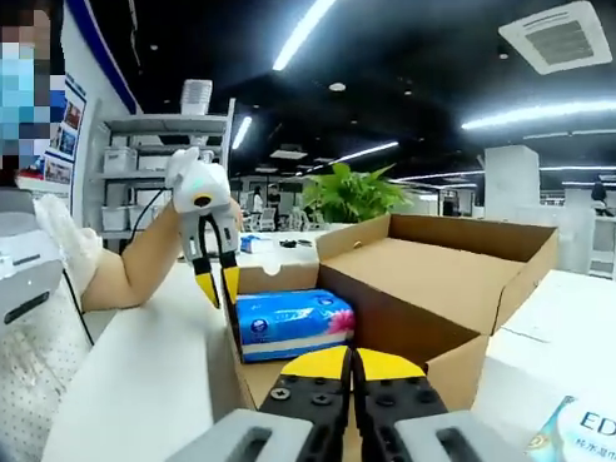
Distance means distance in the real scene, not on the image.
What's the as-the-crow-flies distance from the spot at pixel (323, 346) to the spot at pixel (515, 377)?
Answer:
About 0.23m.
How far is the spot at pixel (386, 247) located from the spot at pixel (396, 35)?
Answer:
About 2.54m.
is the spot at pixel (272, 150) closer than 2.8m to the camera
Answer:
No.
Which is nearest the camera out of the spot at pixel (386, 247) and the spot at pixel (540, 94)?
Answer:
The spot at pixel (386, 247).
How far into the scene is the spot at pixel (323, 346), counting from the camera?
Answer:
About 0.29m.
